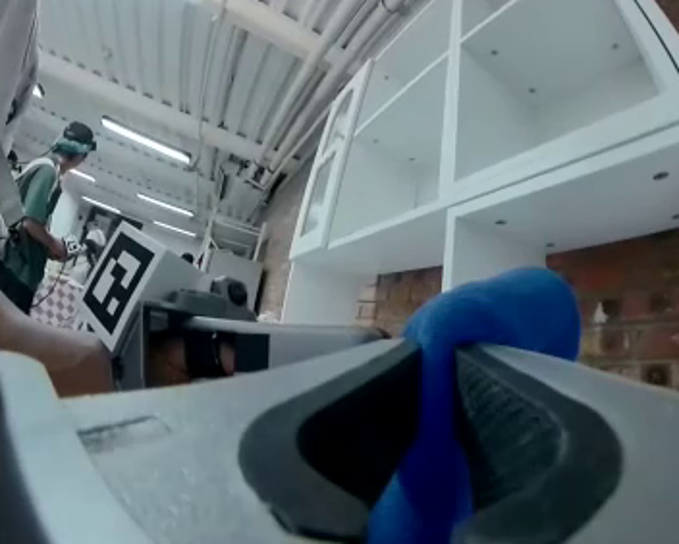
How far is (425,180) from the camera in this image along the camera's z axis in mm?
808

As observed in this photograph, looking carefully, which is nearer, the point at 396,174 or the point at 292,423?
the point at 292,423

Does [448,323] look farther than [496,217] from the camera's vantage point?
No

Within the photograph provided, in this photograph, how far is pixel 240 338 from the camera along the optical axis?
156mm

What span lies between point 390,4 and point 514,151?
1247 mm

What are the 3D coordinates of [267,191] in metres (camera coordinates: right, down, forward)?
(-1.048, -1.076, 4.147)

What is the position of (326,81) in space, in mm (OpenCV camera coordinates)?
(-154, -1228, 1715)

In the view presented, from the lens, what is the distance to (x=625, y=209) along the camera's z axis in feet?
0.680

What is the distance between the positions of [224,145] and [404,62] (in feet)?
10.655

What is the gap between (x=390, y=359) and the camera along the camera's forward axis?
10.0 centimetres

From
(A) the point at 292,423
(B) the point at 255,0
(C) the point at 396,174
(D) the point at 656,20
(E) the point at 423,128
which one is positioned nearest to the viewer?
(A) the point at 292,423

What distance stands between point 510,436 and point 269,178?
376.9 centimetres

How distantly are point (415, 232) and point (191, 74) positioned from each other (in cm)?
317.6

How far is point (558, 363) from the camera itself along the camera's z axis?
76mm

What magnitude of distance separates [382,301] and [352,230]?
384 mm

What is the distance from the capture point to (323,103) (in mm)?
1974

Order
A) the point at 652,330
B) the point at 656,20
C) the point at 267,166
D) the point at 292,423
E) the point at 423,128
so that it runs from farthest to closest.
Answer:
1. the point at 267,166
2. the point at 423,128
3. the point at 652,330
4. the point at 656,20
5. the point at 292,423

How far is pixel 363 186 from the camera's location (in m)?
0.763

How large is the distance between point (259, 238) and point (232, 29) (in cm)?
232.1

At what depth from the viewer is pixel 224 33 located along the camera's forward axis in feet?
6.317

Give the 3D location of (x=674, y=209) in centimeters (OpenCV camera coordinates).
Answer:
(35.5, -4.4, 17.7)

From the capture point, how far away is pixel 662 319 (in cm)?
27.7

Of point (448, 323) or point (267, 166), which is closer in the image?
point (448, 323)
